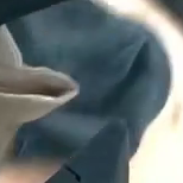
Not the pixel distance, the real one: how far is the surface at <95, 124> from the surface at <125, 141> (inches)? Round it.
10 inches.
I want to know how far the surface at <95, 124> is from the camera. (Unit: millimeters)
345 millimeters.
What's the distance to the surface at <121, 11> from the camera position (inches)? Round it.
22 inches.
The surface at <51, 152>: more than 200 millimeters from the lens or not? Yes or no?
Yes.
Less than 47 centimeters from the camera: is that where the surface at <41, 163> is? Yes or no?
Yes.
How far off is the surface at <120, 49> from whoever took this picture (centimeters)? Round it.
39 centimeters.
